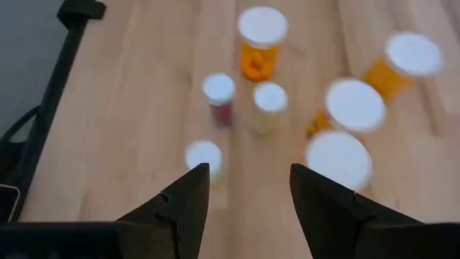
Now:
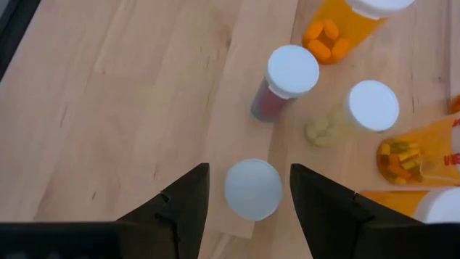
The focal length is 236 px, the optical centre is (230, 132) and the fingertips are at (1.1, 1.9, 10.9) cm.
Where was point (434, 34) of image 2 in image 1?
[333, 44]
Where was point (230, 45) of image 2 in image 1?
[191, 83]
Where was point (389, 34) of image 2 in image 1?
[301, 51]
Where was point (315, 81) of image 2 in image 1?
[231, 91]
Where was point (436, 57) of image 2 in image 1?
[337, 59]
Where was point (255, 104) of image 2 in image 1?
[212, 118]
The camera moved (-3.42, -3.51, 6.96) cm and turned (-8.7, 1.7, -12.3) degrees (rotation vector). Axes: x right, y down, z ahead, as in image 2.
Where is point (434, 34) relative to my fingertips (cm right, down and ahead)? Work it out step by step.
Same point in image 1: (333, 44)
Lens distortion: small
With the camera's turn undone = (333, 44) rotated by (8.7, -1.7, 12.3) degrees = (352, 28)
Parallax in x = 352 − 434 = -82 px
Pixels from centre = 352 − 230 = 122 px
Depth = (focal length × move right − pixels from centre × move ahead) ÷ parallax = (236 × (-3.42) − 122 × 6.96) ÷ (-82) = (-807.12 − 849.12) ÷ (-82) = -1656.24 ÷ (-82) = 20.2 cm
Right of the camera ≈ 17.7 cm
Down from the camera ≈ -8.5 cm
Offset = (right, down, depth) − fingertips = (17.7, -8.5, 20.2) − (1.1, 1.9, 10.9) = (16.6, -10.4, 9.3) cm
Is that point where the fingertips would close? no
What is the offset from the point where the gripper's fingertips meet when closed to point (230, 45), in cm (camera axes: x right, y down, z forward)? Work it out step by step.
Same point in image 1: (191, 83)
Lens distortion: small
With the camera's turn undone = (191, 83) rotated by (8.7, -1.7, 12.3) degrees = (198, 36)
Parallax in x = 198 − 230 = -32 px
Pixels from centre = 198 − 230 = -32 px
Depth = (focal length × move right − pixels from centre × move ahead) ÷ parallax = (236 × (-3.42) − (-32) × 6.96) ÷ (-32) = (-807.12 − (-222.72)) ÷ (-32) = -584.4 ÷ (-32) = 18.3 cm
Right of the camera = (x − centre x) × depth ÷ focal length = (230 − 230) × 18.3 ÷ 236 = 0.0 cm
Down from the camera = (y − centre y) × depth ÷ focal length = (45 − 132) × 18.3 ÷ 236 = -6.7 cm
Offset = (right, down, depth) − fingertips = (0.0, -6.7, 18.3) − (1.1, 1.9, 10.9) = (-1.1, -8.6, 7.4) cm
Is that point where the fingertips would close? no
